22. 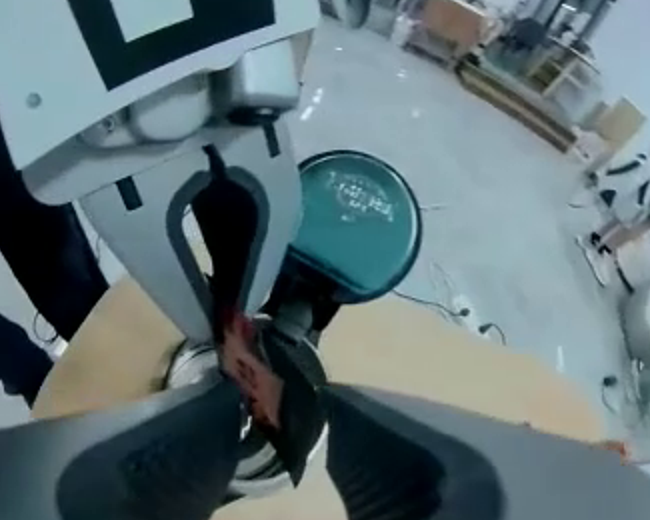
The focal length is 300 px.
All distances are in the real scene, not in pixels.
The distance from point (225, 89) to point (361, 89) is 204.4 cm.
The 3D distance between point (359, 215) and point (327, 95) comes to 174.2 cm.
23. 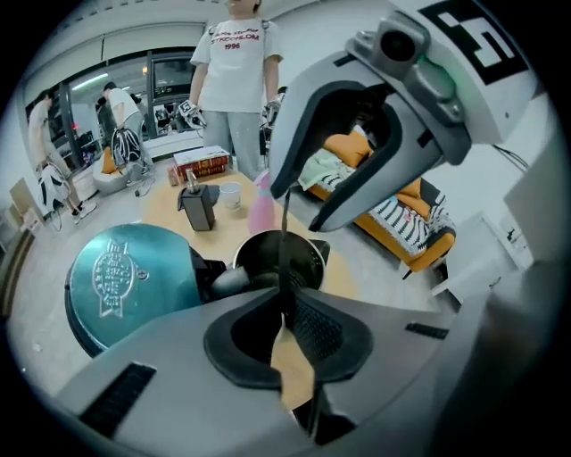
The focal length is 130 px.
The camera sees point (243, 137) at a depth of 77.5 cm.
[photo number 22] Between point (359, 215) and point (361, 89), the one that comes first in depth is point (359, 215).
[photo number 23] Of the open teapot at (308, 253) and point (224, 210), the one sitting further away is point (224, 210).
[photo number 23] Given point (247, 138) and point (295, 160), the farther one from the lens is point (247, 138).
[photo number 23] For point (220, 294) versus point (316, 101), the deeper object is point (220, 294).
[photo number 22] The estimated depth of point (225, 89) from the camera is 9.2 cm.
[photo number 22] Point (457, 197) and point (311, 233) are 155.3 cm apart.
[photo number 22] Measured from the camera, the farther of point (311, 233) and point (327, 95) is point (327, 95).
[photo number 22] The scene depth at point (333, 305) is 18.0 cm.
